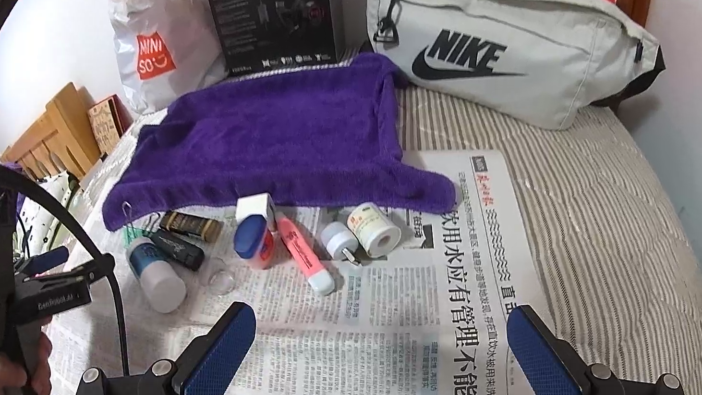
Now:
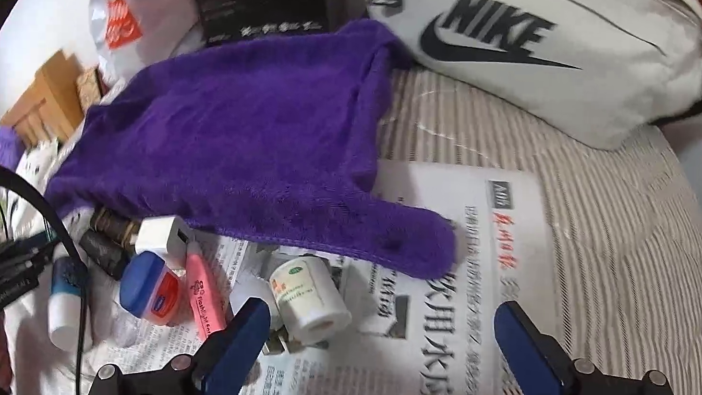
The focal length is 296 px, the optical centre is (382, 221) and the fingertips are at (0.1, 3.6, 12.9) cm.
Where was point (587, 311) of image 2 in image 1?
[547, 229]
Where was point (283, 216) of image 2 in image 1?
[349, 184]
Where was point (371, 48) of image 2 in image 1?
[379, 76]
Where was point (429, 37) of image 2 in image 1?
[419, 64]
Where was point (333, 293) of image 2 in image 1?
[389, 219]
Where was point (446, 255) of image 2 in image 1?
[450, 200]
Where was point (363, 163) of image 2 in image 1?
[396, 148]
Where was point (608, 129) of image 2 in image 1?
[555, 114]
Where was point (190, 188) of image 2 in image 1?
[280, 173]
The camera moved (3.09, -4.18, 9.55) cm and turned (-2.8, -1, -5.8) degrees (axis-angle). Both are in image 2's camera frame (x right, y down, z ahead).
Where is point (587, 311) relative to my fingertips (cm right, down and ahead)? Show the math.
Same point in image 1: (547, 229)
Lens distortion: too large to triangulate
Depth ≈ 13.5 cm
Right of the camera ≈ 11.9 cm
Down from the camera ≈ 5.2 cm
From the fingertips = (right, down, depth) - fingertips = (11.9, 5.2, 13.5) - (0.1, 3.6, 12.9) = (11.8, 1.6, 0.6) cm
Between the fingers? no
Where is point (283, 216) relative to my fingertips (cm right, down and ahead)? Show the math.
Same point in image 1: (349, 184)
Lens distortion: small
Corrected for the turn = (349, 184) rotated by (2.8, 1, 5.8) degrees = (359, 166)
Parallax in x = 359 - 283 = 76 px
Pixels from centre = 359 - 382 = -23 px
Depth = (focal length · move right - pixels from centre · move ahead) / parallax = (296 · 3.09 - (-23) · 9.55) / 76 = (914.64 - (-219.65)) / 76 = 1134.29 / 76 = 14.9 cm
Right of the camera ≈ -5.2 cm
Down from the camera ≈ -0.3 cm
From the fingertips = (right, down, depth) - fingertips = (-5.2, -0.3, 14.9) - (0.1, 3.6, 12.9) = (-5.3, -3.9, 2.0) cm
Between the fingers? no
